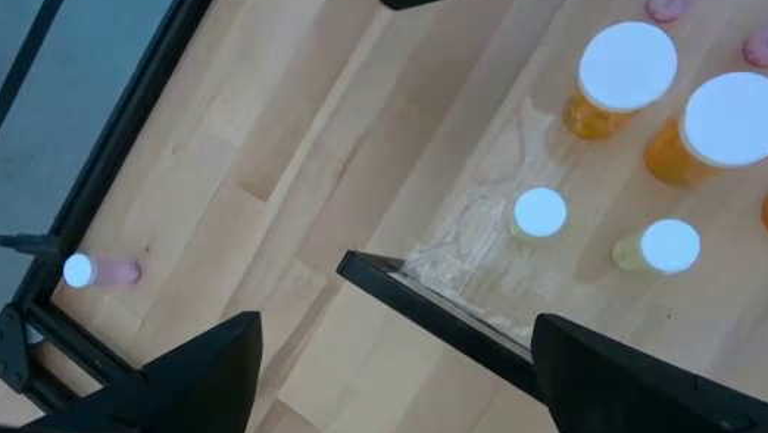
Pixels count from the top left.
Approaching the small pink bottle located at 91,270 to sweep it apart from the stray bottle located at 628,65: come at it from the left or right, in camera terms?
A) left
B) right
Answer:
B) right
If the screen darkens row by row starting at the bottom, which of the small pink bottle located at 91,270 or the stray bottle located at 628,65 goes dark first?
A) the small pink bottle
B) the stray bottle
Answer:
A) the small pink bottle
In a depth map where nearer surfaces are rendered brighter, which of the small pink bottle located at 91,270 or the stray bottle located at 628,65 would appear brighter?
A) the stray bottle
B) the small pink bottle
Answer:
A) the stray bottle
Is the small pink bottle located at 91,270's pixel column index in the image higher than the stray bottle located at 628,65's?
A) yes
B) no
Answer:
B) no
